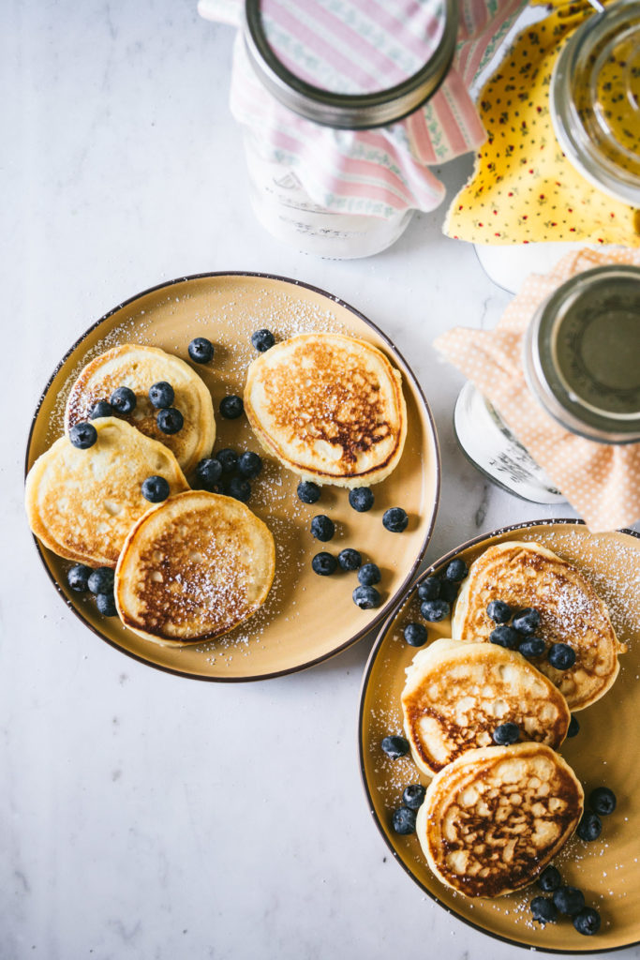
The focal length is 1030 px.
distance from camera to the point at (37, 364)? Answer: roughly 68.9 centimeters
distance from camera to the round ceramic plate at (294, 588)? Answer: roughly 65.0 centimeters
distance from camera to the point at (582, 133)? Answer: roughly 48.8 centimeters
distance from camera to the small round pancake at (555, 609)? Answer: roughly 62.6 centimeters
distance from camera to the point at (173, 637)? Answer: roughly 62.1 centimeters
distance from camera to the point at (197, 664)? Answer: roughly 63.9 centimeters
